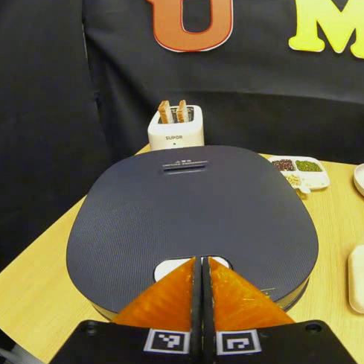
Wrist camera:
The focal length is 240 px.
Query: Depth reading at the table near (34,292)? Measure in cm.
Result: About 30.4 centimeters.
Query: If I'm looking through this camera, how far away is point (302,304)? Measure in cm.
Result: About 25.6 centimeters.
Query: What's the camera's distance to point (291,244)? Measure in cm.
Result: About 15.8 centimeters.
